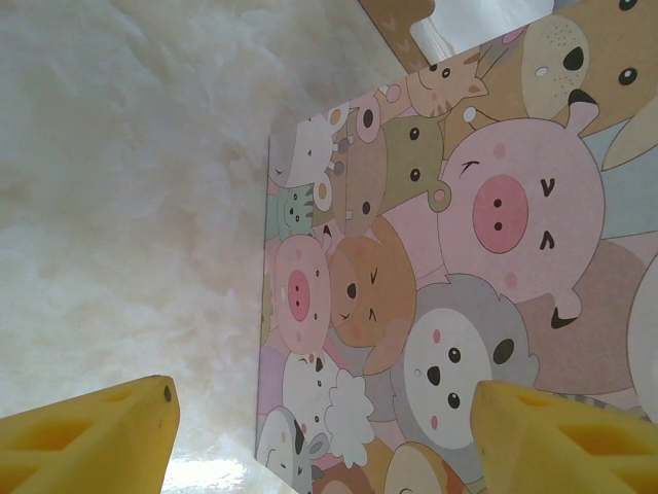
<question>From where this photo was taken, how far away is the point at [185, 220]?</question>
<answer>Depth: 23.1 cm.</answer>
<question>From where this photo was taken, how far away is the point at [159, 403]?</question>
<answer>Depth: 8.5 cm.</answer>
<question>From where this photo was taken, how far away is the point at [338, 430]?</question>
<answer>Depth: 19.9 cm.</answer>
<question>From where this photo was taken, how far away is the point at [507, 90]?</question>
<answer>Depth: 13.9 cm.</answer>
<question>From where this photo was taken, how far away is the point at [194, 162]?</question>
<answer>Depth: 23.4 cm.</answer>
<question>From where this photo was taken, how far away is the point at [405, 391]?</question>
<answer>Depth: 16.6 cm.</answer>
